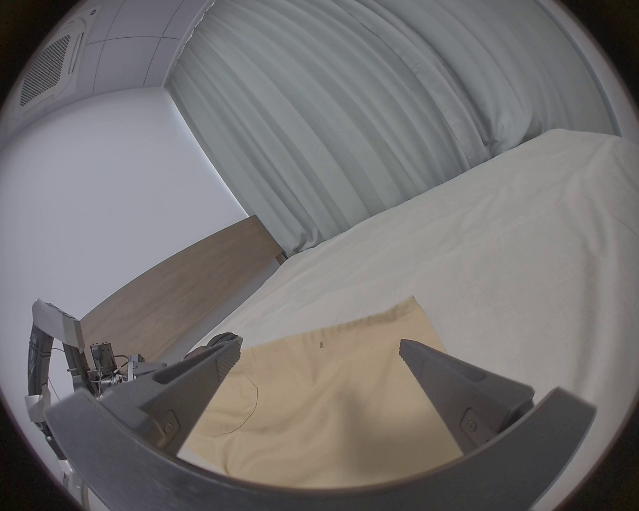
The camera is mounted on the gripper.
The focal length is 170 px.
camera to the spot at pixel (299,241) distance pls
Use centimetres. Roughly is fine. Format: JSON Answer: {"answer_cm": 128}
What's the 3D distance the spot at pixel (232,184) to the spot at pixel (300,121) in centimetres? Roughly is fine. Format: JSON Answer: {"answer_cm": 72}
Along the viewing direction, how far away is the spot at pixel (159,258) in centimetres? Roughly is fine. Format: JSON Answer: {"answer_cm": 83}
